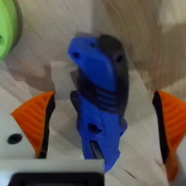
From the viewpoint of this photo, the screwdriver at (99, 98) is 16.2cm away.
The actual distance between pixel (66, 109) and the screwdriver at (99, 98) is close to 8.4cm.
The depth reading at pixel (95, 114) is 17.6cm.
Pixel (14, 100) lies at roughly 22.6cm from the camera.
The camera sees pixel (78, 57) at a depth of 15.0cm.
